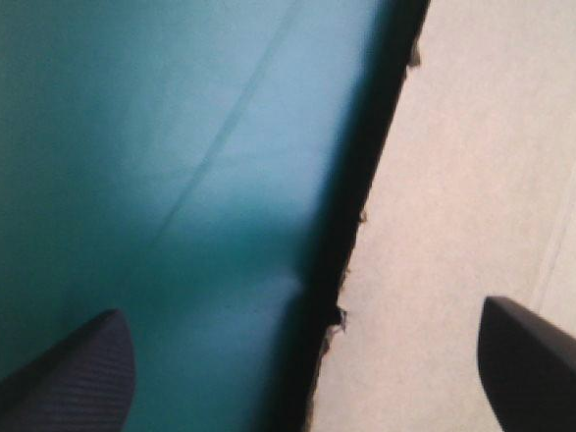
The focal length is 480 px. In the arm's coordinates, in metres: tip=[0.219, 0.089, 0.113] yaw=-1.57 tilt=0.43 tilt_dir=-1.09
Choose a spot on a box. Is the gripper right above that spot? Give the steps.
Box: at (480, 177)
Spot straight below the gripper: (255, 288)
Gap right in the image ≈ 0.089 m
Gap up in the image ≈ 0.031 m
Image right, in the arm's axes = (cos(yaw), sin(yaw)) = (cos(-1.57), sin(-1.57)) = (0.001, -1.000)
Image up, in the arm's axes = (-sin(yaw), cos(yaw)) = (1.000, 0.001)
Move = gap right × image right + gap up × image up = 0.089 × (0.001, -1.000) + 0.031 × (1.000, 0.001) = (0.031, -0.089) m
Goal = tip + move = (0.219, 0.089) + (0.031, -0.089) = (0.250, 0.000) m
Distance to move = √(0.031² + (-0.089)²) = 0.094 m
Lined up (within 0.02 m)? 0.094 ≥ 0.02, so no
